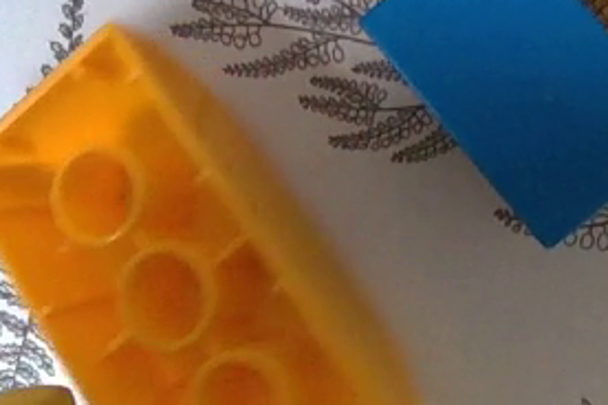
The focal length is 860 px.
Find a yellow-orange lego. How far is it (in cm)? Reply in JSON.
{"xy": [214, 335], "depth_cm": 10.6}
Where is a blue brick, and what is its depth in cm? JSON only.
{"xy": [558, 106], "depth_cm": 8.9}
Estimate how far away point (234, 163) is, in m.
0.11
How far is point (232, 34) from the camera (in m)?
0.13
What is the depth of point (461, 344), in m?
0.12
